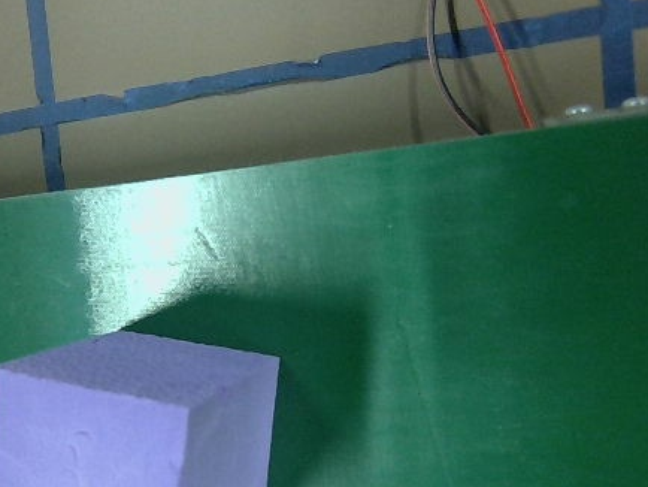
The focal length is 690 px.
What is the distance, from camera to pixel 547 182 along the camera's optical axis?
0.191 metres

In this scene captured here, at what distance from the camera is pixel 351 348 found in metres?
0.210

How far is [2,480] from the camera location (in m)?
0.184

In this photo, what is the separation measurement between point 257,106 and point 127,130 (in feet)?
0.203

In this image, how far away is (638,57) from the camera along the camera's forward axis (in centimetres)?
24.3

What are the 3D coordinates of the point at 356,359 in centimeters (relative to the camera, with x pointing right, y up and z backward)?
(1.0, -3.5, -21.0)

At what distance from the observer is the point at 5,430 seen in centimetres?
18.2

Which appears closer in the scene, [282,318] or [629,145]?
[629,145]

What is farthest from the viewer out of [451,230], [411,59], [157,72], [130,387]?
[157,72]

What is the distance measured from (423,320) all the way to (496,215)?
3.6 cm

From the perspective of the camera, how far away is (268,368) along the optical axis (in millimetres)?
210

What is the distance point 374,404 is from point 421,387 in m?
0.016

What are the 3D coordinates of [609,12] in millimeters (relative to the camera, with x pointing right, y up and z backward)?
(97, 78, -244)

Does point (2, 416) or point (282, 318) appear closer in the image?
point (2, 416)

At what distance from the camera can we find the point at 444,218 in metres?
0.199

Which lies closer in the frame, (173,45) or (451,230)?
(451,230)

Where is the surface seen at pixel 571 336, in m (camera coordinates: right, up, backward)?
(0.067, -0.026, -0.192)

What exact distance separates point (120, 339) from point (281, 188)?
0.072 meters

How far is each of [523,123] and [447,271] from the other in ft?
0.272

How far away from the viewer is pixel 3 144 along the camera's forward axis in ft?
1.048

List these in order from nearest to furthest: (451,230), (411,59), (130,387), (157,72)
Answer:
(130,387)
(451,230)
(411,59)
(157,72)

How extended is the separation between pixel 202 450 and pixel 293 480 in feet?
0.175

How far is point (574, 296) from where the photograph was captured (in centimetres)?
19.1
